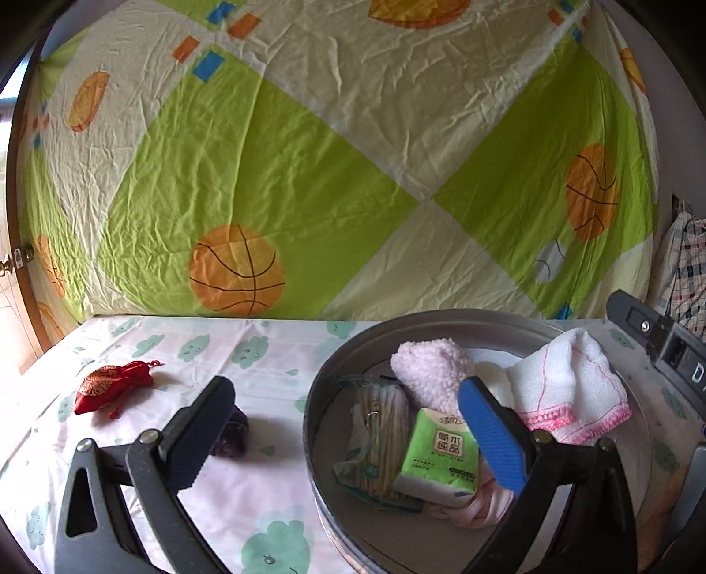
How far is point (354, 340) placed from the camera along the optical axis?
222 millimetres

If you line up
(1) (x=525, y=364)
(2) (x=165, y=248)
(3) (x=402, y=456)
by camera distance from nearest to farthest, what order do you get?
(3) (x=402, y=456), (1) (x=525, y=364), (2) (x=165, y=248)

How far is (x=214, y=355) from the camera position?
319 mm

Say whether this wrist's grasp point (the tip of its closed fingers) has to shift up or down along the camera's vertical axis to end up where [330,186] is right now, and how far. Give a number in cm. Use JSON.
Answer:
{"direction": "up", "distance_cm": 16.5}

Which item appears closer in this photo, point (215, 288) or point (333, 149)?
point (333, 149)

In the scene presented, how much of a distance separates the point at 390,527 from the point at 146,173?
46.8cm

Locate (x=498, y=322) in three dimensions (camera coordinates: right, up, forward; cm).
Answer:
(16.3, -2.2, 25.3)

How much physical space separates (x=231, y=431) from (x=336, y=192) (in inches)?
10.31

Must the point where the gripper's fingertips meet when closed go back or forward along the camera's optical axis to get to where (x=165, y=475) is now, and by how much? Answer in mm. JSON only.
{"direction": "back", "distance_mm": 78}

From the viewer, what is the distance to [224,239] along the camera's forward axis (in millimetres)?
316

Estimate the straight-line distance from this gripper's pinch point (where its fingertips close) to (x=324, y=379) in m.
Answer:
0.064

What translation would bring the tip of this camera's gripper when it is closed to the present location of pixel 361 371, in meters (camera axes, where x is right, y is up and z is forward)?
(0.015, -0.029, 0.112)

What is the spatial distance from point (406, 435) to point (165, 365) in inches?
12.14

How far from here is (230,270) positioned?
13.30 inches

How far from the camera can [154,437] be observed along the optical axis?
6.1 centimetres

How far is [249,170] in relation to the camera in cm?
27.4

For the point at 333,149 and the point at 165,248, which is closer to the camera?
the point at 333,149

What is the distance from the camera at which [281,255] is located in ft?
1.081

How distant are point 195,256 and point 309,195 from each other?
18.0cm

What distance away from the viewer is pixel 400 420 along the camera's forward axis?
0.589 feet

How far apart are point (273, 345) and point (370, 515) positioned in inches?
9.86

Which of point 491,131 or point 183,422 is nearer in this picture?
point 183,422

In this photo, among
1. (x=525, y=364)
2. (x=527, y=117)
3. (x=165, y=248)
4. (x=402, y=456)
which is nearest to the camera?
(x=402, y=456)

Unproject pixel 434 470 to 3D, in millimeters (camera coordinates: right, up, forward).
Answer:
(52, -98, 128)

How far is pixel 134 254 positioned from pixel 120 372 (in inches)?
7.80

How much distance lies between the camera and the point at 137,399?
0.228 metres

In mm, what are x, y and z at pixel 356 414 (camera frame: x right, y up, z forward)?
(8, -79, 178)
